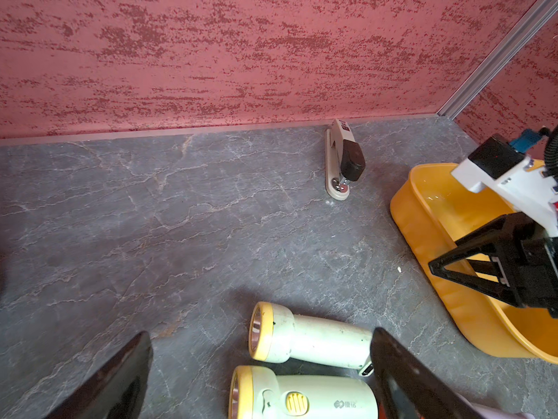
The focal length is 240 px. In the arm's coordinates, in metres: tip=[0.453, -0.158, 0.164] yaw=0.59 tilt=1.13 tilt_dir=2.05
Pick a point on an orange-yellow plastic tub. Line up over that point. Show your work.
Orange-yellow plastic tub: at (509, 336)
Going straight down, the gripper lands at: (223, 373)
Offset right in the picture ~ 0.288 m
Offset up in the picture ~ 0.029 m
Picture right, in the arm's axes = (cos(yaw), sin(yaw)) = (cos(0.59), sin(0.59)) = (0.831, 0.556)
Picture up, in the arm's axes = (-sin(yaw), cos(yaw)) = (-0.556, 0.831)
Move = offset right * picture right + offset up * picture up = 0.288 * (0.831, 0.556) + 0.029 * (-0.556, 0.831) = (0.223, 0.184) m
Target = tip + move = (0.453, -0.158) + (0.223, 0.184) = (0.676, 0.026) m
Length of the move = sqrt(0.223**2 + 0.184**2) = 0.289 m
Lined up already (within 0.02 m)? 0.289 >= 0.02, so no
